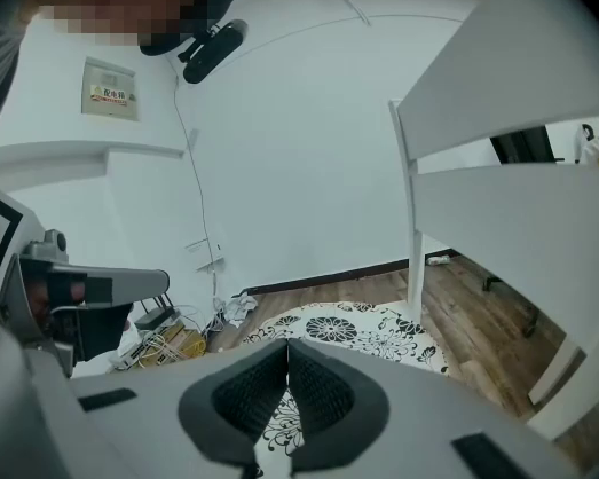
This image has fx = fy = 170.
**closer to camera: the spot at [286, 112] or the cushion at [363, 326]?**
The cushion at [363, 326] is the nearer one.

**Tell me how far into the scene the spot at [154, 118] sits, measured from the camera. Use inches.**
About 35.1 in from the camera.

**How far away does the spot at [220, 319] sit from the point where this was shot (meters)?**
Roughly 1.138 m from the viewpoint.

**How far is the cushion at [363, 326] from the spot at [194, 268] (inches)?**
They're about 47.1 in apart.

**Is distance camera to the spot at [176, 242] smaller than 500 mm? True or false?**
false

